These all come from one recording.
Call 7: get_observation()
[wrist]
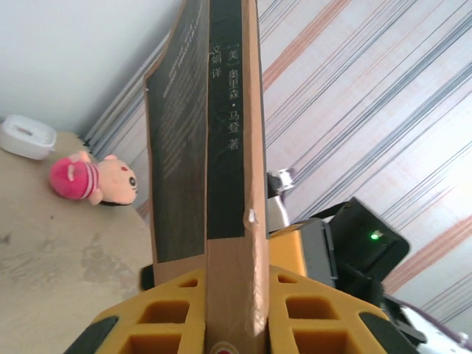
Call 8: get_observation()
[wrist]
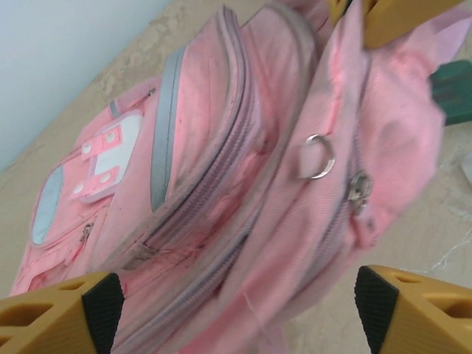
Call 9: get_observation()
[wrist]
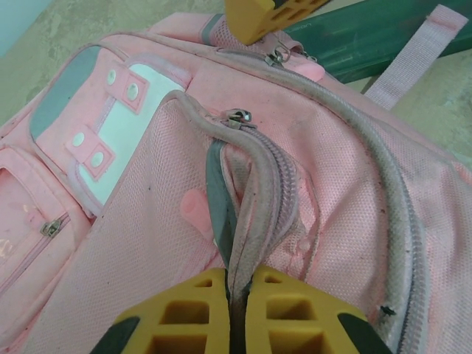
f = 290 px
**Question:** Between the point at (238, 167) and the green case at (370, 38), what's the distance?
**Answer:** distance from the point at (238, 167) to the green case at (370, 38) is roughly 22.5 centimetres

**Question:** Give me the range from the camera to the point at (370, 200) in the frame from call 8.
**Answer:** The point at (370, 200) in the frame from call 8 lies at roughly 12.7 centimetres from the camera.

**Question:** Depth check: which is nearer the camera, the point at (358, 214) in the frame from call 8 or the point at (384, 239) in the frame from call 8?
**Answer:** Of the two, the point at (358, 214) in the frame from call 8 and the point at (384, 239) in the frame from call 8, the one nearest the camera is the point at (358, 214) in the frame from call 8.

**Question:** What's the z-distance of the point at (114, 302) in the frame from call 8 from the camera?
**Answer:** The distance from the camera to the point at (114, 302) in the frame from call 8 is 9.0 centimetres.

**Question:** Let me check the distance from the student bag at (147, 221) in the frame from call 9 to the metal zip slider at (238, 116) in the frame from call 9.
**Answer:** The direct distance between the student bag at (147, 221) in the frame from call 9 and the metal zip slider at (238, 116) in the frame from call 9 works out to 7.6 centimetres.

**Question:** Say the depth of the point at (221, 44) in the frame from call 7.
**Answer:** The camera sees the point at (221, 44) in the frame from call 7 at a depth of 8.3 centimetres.

